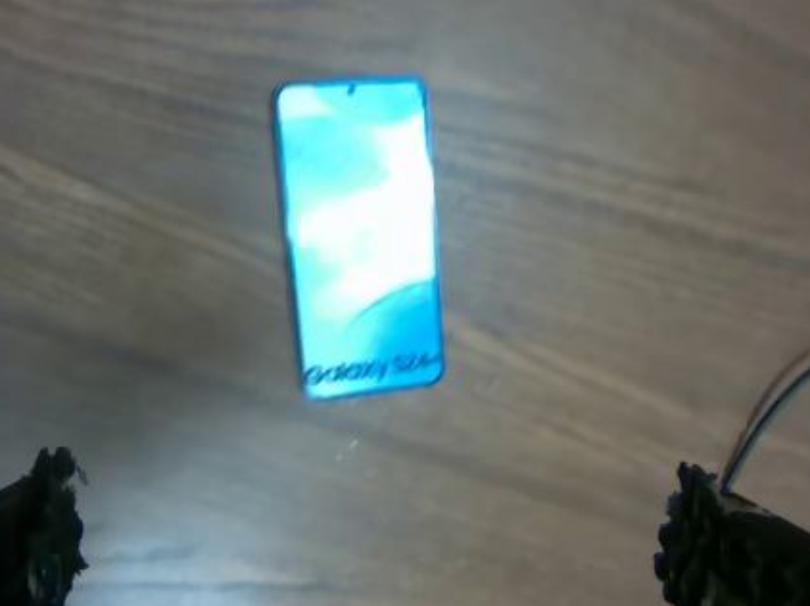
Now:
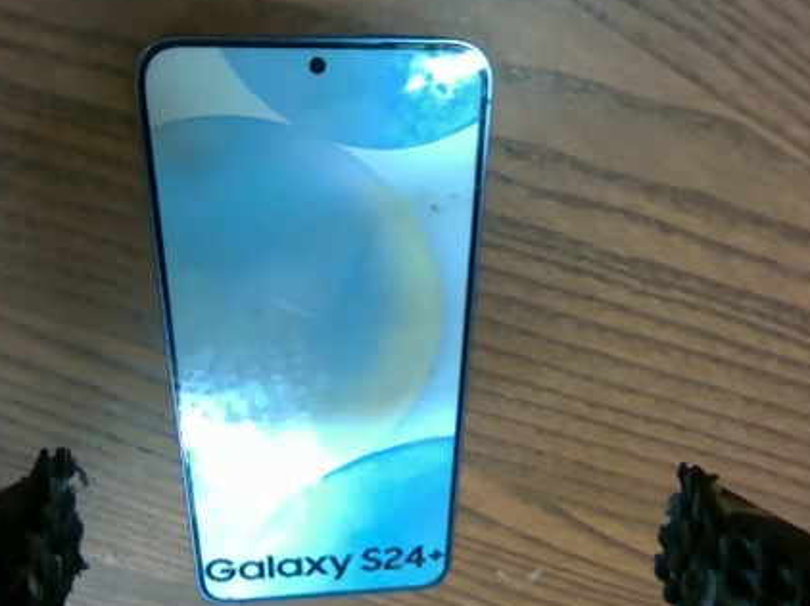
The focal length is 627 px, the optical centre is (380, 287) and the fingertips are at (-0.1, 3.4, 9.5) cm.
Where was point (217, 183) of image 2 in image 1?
[310, 146]
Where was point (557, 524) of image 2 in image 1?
[506, 348]
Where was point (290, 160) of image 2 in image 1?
[341, 133]
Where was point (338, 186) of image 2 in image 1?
[361, 143]
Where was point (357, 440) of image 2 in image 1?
[383, 284]
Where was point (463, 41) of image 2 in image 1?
[412, 77]
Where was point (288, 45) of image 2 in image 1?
[338, 82]
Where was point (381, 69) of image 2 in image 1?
[378, 91]
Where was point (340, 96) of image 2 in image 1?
[362, 104]
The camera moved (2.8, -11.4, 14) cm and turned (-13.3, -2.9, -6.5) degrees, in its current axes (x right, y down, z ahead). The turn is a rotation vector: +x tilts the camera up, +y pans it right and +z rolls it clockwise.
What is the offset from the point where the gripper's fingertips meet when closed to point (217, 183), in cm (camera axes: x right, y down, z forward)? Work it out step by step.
Match in image 1: (310, 146)
Lens distortion: small
Corrected for the turn = (310, 146) rotated by (13.3, 2.9, 6.5) degrees = (364, -23)
Parallax in y = -23 - 183 = -206 px
Pixels from centre = -23 - 287 = -310 px
Depth = (focal length * move down - pixels from centre * move ahead) / parallax = (627 * (-11.4) - (-310) * 14) / (-206) = (-7147.8 - (-4340)) / (-206) = -2807.8 / (-206) = 13.6 cm
Right of the camera = (x - centre x) * depth / focal length = (217 - 380) * 13.6 / 627 = -3.5 cm
Down from the camera = (y - centre y) * depth / focal length = (183 - 287) * 13.6 / 627 = -2.3 cm
From the fingertips = (right, down, depth) - fingertips = (-3.5, -2.3, 13.6) - (-0.1, 3.4, 9.5) = (-3.4, -5.7, 4.1) cm
Between the fingers? no
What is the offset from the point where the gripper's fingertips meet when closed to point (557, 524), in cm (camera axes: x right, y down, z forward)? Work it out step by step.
Match in image 1: (506, 348)
Lens distortion: small
Corrected for the turn = (506, 348) rotated by (13.3, 2.9, 6.5) degrees = (540, 218)
Parallax in y = 218 - 524 = -306 px
Pixels from centre = 218 - 287 = -69 px
Depth = (focal length * move down - pixels from centre * move ahead) / parallax = (627 * (-11.4) - (-69) * 14) / (-306) = (-7147.8 - (-966)) / (-306) = -6181.8 / (-306) = 20.2 cm
Right of the camera = (x - centre x) * depth / focal length = (557 - 380) * 20.2 / 627 = 5.7 cm
Down from the camera = (y - centre y) * depth / focal length = (524 - 287) * 20.2 / 627 = 7.6 cm
From the fingertips = (right, down, depth) - fingertips = (5.7, 7.6, 20.2) - (-0.1, 3.4, 9.5) = (5.8, 4.2, 10.7) cm
Between the fingers? no
